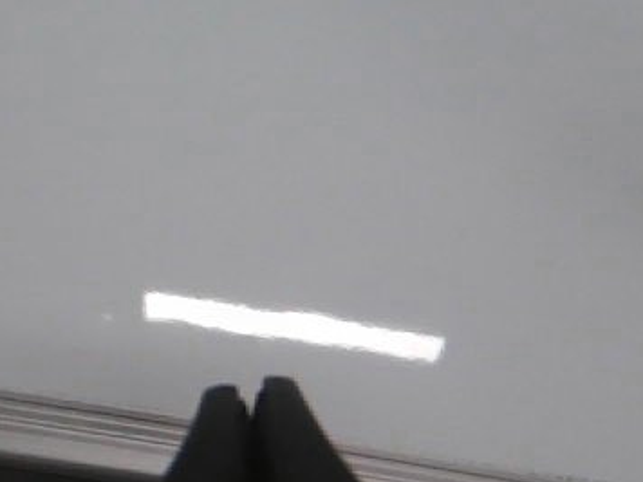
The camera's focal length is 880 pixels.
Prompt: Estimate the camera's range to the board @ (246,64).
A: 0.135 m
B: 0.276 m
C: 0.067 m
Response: B: 0.276 m

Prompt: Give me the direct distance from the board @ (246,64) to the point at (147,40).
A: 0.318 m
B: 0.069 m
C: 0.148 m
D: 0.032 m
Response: D: 0.032 m

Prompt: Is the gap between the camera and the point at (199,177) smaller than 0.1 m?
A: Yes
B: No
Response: B: No

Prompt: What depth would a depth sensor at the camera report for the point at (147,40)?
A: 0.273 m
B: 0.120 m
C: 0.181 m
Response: A: 0.273 m

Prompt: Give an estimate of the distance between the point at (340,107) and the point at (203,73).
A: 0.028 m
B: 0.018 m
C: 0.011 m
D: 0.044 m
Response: D: 0.044 m

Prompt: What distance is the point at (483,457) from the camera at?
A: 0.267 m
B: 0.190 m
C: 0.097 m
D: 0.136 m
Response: A: 0.267 m

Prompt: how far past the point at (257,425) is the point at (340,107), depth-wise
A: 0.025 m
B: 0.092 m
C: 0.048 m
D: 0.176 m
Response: D: 0.176 m

